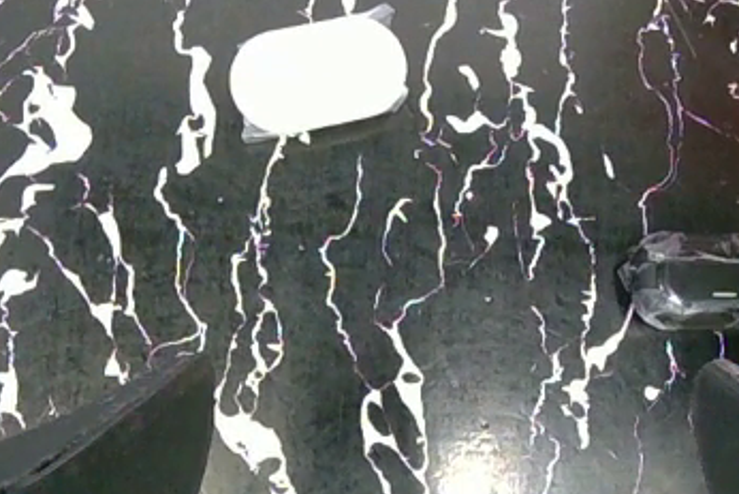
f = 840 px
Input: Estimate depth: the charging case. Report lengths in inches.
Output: 12.4 inches
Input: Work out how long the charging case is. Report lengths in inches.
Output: 2.7 inches
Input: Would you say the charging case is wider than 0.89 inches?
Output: yes
